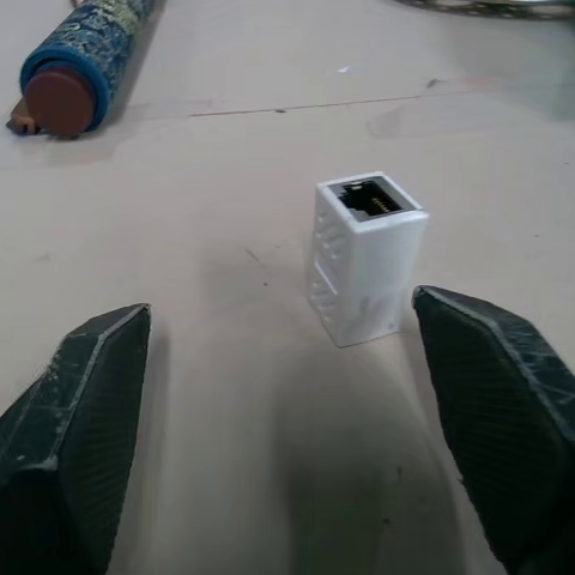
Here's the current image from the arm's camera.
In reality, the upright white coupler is 23 mm wide.
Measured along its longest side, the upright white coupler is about 39 mm.
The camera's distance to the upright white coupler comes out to 96 mm.
